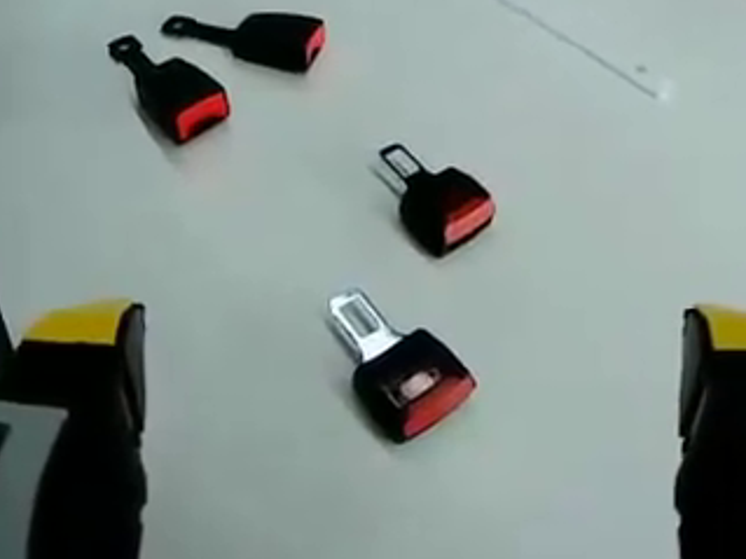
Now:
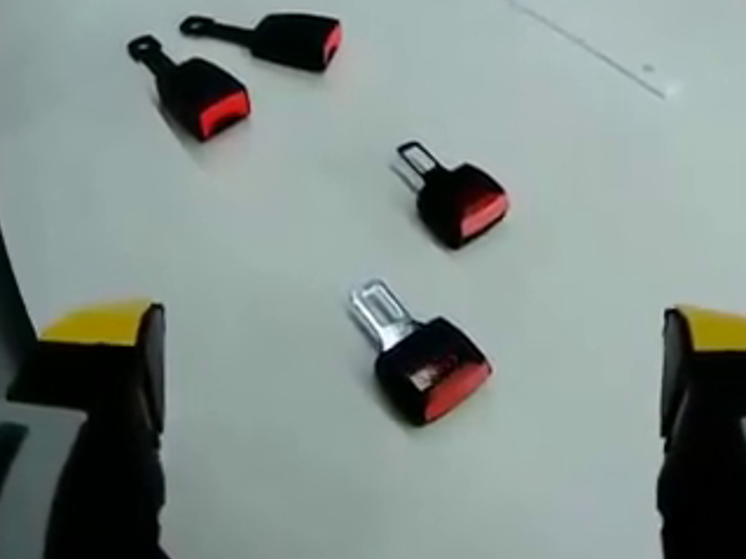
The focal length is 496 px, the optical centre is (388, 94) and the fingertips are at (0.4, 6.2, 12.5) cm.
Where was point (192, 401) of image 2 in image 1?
[172, 409]
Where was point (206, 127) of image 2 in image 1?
[184, 129]
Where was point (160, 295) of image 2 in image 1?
[139, 297]
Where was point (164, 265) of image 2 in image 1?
[142, 268]
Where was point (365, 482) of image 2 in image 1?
[344, 498]
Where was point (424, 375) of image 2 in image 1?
[404, 389]
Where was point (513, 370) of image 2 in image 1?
[499, 384]
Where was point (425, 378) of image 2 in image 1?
[406, 392]
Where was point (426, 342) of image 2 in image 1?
[407, 355]
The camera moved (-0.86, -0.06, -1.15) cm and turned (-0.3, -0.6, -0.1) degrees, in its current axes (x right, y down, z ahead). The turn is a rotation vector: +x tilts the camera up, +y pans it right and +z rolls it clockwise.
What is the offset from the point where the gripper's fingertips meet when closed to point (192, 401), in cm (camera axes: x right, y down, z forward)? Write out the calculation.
Same point in image 1: (172, 409)
Lens distortion: too large to triangulate
Depth ≈ 21.3 cm
Right of the camera ≈ -10.5 cm
Down from the camera ≈ 16.4 cm
Offset = (right, down, depth) - fingertips = (-10.5, 16.4, 21.3) - (0.4, 6.2, 12.5) = (-10.9, 10.2, 8.8) cm
Between the fingers? no
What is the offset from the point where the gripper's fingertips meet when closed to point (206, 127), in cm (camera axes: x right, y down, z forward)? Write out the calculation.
Same point in image 1: (184, 129)
Lens distortion: too large to triangulate
Depth ≈ 34.3 cm
Right of the camera ≈ -13.2 cm
Down from the camera ≈ 2.4 cm
Offset = (right, down, depth) - fingertips = (-13.2, 2.4, 34.3) - (0.4, 6.2, 12.5) = (-13.6, -3.8, 21.8) cm
Between the fingers? no
